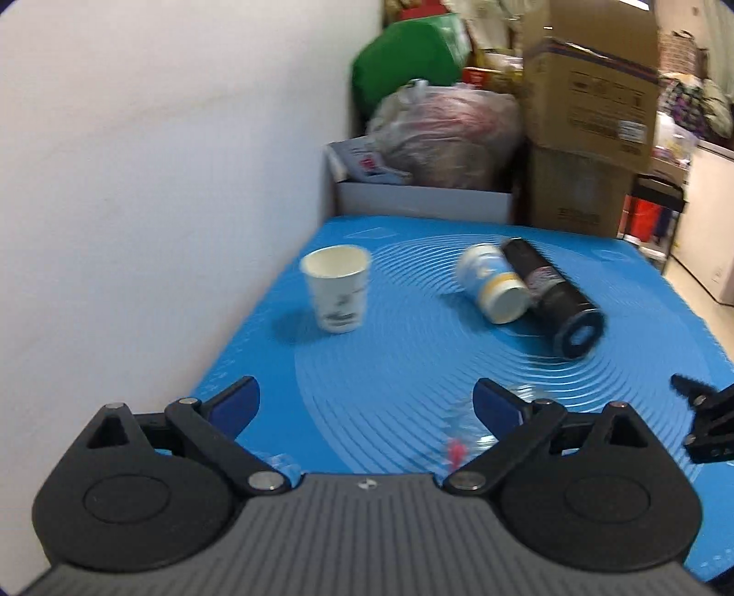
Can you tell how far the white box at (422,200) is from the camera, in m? Around 0.684 m.
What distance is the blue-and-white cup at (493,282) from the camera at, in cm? Around 36.5 cm.
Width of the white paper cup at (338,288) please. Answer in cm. Around 6.4 cm.
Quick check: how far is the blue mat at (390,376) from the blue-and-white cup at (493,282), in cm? Around 15.6 cm.
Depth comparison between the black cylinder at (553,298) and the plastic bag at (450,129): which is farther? The plastic bag.
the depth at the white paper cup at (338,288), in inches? Around 13.6 in.
